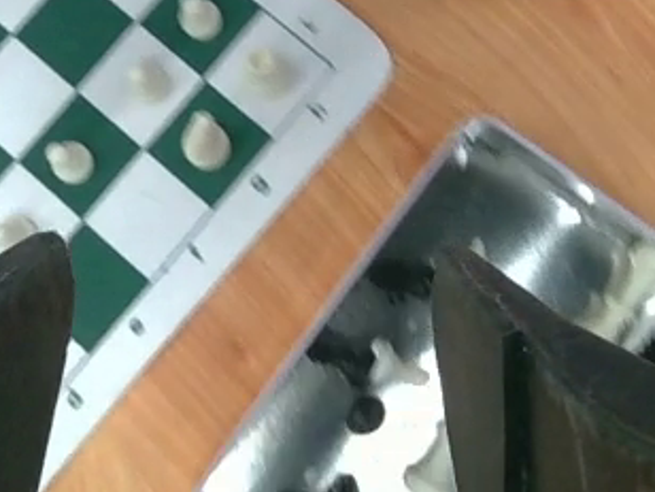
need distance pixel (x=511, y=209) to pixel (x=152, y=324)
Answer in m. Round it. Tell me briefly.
distance from pixel (x=511, y=209) to pixel (x=152, y=324) is roughly 0.15 m
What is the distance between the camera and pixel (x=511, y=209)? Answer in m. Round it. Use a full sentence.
Seen from the camera, pixel (x=511, y=209) lies at a depth of 0.36 m.
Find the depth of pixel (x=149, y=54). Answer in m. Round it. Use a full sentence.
The distance between the camera and pixel (x=149, y=54) comes out to 0.36 m.
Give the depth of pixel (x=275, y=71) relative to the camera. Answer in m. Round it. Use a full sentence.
As far as I can tell, pixel (x=275, y=71) is 0.36 m from the camera.
